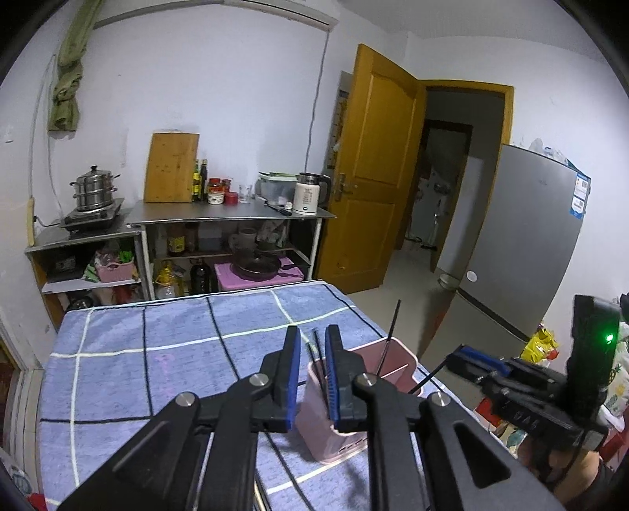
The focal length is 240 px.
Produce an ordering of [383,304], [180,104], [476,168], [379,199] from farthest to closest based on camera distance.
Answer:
[476,168] → [383,304] → [379,199] → [180,104]

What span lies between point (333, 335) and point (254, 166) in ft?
5.37

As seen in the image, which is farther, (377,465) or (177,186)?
(177,186)

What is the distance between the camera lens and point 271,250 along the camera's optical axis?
1644 mm

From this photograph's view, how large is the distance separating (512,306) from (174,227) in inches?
73.34

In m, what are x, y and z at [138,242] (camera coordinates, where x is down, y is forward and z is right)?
(-0.132, 0.941, -0.827)

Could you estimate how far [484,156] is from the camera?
2052 mm

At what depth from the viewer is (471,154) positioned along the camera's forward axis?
7.190 feet

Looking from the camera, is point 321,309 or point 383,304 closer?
point 321,309

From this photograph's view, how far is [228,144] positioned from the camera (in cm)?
135.2

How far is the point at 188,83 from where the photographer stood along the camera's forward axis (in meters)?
1.01

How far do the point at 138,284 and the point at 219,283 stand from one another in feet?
1.60

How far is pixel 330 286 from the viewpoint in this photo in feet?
2.33

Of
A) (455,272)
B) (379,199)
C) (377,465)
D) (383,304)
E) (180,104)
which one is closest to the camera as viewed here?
(377,465)

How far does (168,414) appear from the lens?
5.5 centimetres

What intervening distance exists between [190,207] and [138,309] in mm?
934

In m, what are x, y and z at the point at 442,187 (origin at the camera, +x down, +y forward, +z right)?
(-1.376, 3.431, 2.181)

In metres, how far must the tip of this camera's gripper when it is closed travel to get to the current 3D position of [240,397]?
0.07

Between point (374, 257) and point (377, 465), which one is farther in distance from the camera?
point (374, 257)

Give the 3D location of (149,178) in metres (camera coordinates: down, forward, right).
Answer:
(-0.555, 1.152, -0.983)

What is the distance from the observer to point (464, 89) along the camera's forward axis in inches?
48.35

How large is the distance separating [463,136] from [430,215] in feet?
4.95

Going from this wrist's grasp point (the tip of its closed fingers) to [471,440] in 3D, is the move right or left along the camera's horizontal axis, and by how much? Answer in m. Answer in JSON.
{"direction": "right", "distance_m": 0.046}

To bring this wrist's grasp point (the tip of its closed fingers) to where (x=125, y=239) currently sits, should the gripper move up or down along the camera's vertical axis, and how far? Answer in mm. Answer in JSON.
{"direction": "up", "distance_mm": 188}

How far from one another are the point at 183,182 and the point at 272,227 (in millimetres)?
680

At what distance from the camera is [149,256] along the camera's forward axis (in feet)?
3.54

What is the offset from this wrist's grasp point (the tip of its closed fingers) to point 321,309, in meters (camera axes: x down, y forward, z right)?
(0.064, 0.472, 0.027)
